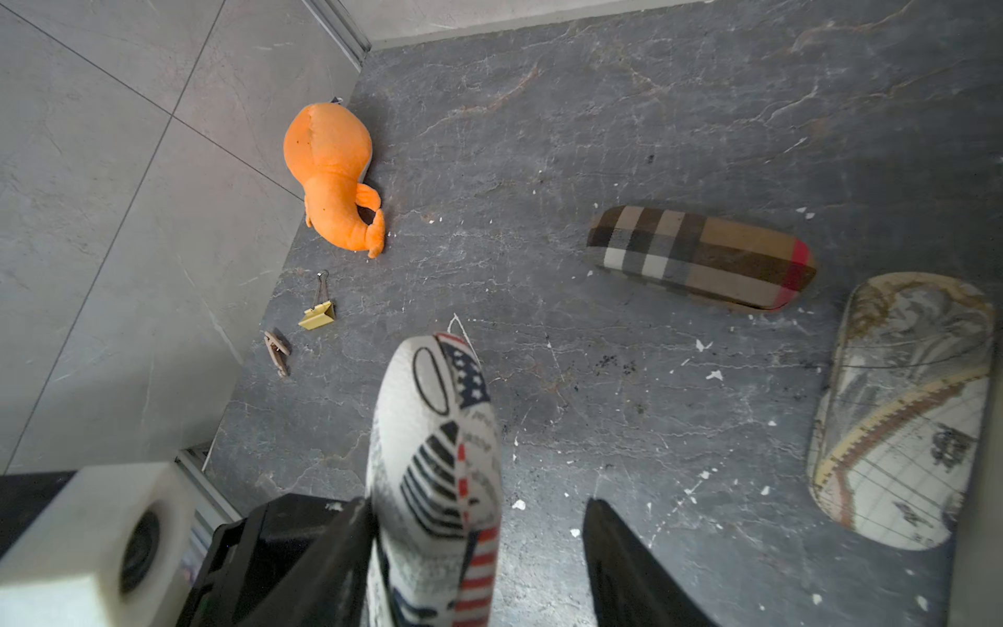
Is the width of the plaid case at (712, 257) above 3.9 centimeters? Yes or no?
Yes

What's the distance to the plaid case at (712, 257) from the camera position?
0.270 meters

